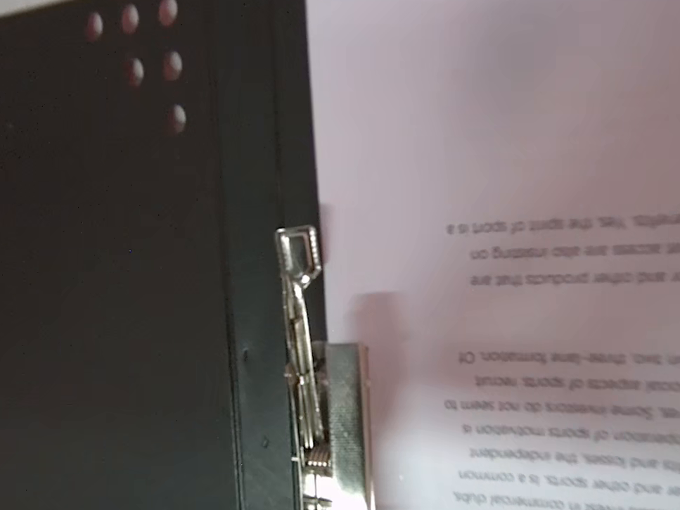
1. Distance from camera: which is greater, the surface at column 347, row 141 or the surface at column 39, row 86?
the surface at column 39, row 86
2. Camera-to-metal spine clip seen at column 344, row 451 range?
13.7 cm
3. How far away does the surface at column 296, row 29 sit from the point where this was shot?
14.3 cm
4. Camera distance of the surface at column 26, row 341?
19.3 cm
